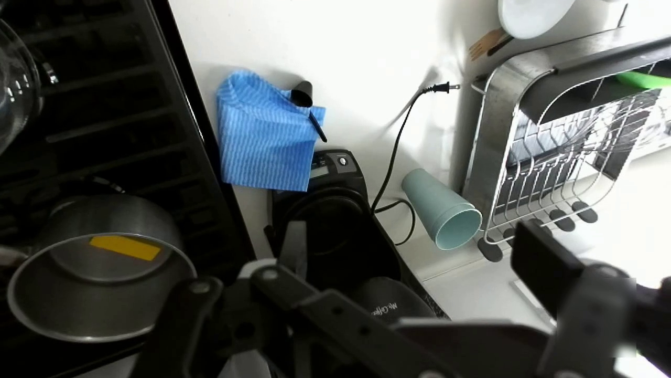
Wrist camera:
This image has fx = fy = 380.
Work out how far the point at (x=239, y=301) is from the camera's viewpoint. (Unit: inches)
4.4 in
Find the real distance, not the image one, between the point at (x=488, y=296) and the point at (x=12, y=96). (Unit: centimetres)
79.7 cm
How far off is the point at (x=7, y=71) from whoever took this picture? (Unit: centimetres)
31.9 cm
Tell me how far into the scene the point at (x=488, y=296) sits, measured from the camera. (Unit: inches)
30.9 in
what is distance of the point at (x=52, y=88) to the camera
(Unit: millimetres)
395 mm
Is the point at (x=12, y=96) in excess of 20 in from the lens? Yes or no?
no
